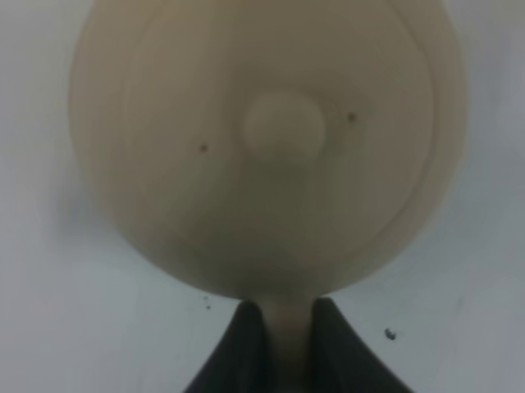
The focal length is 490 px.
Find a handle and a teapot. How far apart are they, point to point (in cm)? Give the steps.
Handle: at (285, 344), depth: about 10.7 cm
Teapot: at (271, 147), depth: about 14.6 cm
Gap across the image: about 4.7 cm
Depth gap = 14.6 - 10.7 = 3.9 cm
Total distance = sqrt(gap across the image^2 + depth gap^2) = sqrt(4.7^2 + 3.9^2) = 6.1 cm
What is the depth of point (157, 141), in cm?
14.4
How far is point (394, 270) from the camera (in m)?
0.166
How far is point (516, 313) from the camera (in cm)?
17.2
